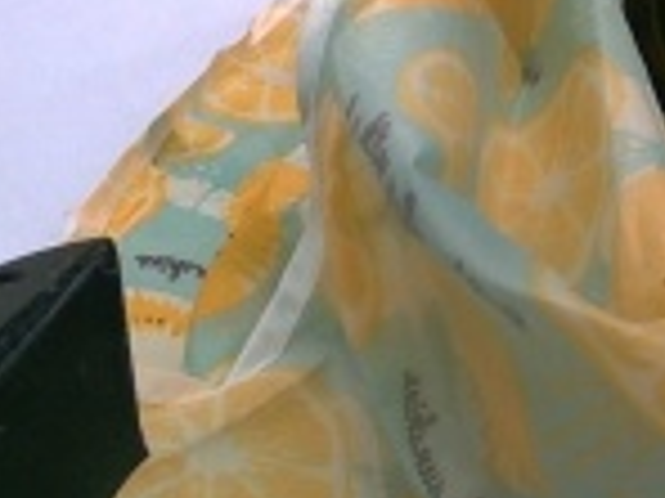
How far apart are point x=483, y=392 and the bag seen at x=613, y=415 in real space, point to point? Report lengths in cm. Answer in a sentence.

A straight line from point x=483, y=392 to the bag seen at x=613, y=415 would be 1.9 cm long.

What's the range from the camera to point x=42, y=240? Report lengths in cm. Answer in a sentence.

Point x=42, y=240 has a depth from the camera of 24.6 cm.

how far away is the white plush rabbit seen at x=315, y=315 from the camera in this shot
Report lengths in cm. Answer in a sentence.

This image doesn't seem to have a white plush rabbit in it.

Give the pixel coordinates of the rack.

I can't spot any rack.

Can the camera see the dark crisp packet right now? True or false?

False.

